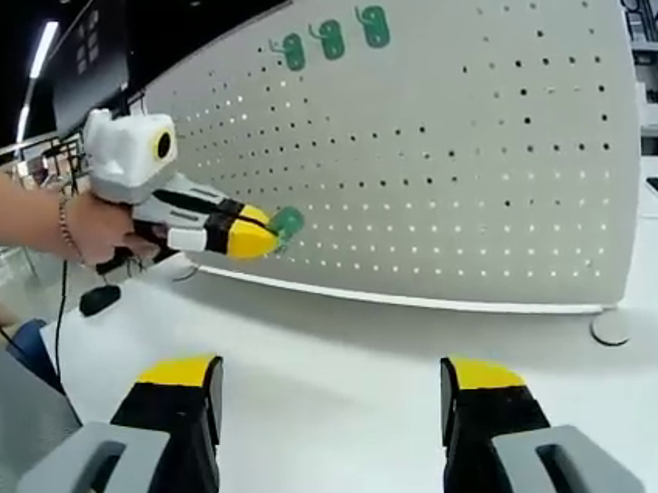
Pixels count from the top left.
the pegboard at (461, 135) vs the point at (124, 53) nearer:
pegboard at (461, 135)
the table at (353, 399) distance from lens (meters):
0.274
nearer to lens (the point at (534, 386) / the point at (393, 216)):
point at (534, 386)
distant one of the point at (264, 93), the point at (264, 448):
point at (264, 93)
